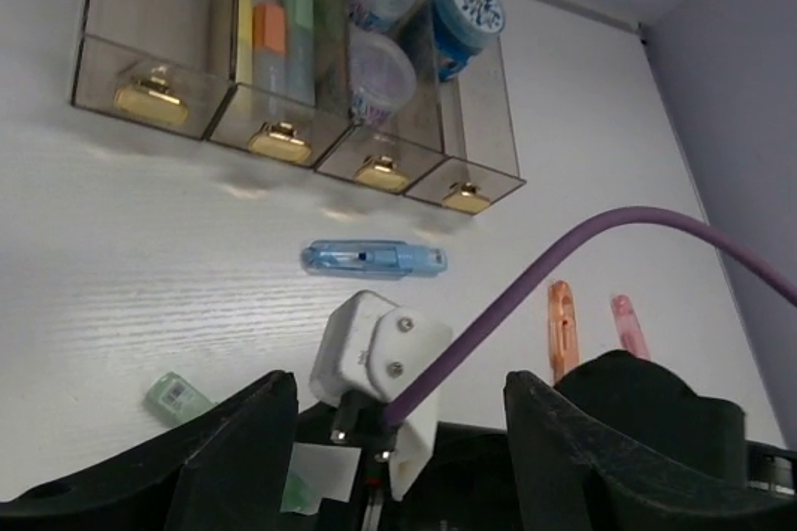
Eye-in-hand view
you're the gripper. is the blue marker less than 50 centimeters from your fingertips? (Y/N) Y
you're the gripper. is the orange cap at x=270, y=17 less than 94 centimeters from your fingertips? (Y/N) Y
